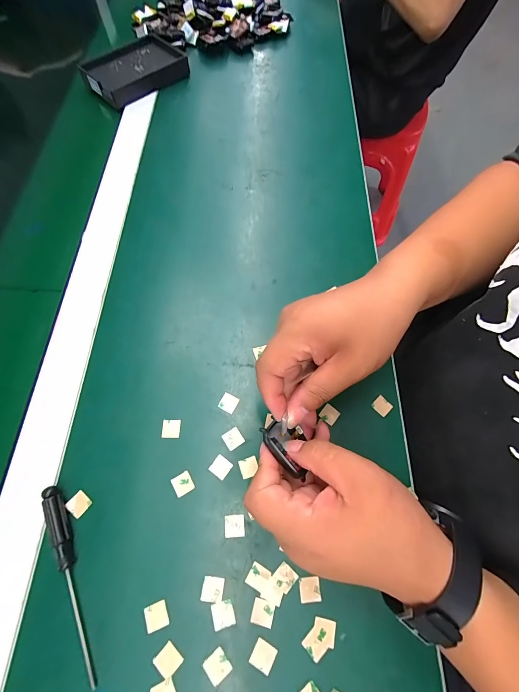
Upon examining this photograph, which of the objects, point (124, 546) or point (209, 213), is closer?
point (124, 546)

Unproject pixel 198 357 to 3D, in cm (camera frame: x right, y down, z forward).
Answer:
(-6.1, 1.1, 30.3)

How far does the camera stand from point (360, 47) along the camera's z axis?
0.765 meters

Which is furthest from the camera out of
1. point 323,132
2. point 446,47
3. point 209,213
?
point 446,47

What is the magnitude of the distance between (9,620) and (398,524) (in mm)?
476

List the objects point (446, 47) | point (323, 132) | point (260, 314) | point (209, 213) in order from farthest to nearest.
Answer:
point (446, 47), point (323, 132), point (209, 213), point (260, 314)

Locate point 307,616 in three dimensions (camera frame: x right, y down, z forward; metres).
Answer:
(0.035, 0.199, 0.227)

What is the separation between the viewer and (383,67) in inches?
31.11

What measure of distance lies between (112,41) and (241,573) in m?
1.883

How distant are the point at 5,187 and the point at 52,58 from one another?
404 mm

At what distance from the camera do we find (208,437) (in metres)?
0.274

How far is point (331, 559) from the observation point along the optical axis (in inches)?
7.22

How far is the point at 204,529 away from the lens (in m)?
0.246

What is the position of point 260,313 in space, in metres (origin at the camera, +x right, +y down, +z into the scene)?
(0.001, -0.035, 0.328)

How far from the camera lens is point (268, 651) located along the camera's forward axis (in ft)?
0.715

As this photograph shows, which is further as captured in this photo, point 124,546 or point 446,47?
point 446,47

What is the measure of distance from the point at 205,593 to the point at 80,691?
9.5cm

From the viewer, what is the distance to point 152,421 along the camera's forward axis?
276mm

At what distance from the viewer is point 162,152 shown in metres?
0.414

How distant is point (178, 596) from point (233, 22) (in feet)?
2.552

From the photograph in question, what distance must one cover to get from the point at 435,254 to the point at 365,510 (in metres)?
0.191

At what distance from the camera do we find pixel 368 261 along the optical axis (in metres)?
0.362

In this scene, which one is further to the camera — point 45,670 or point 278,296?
point 278,296
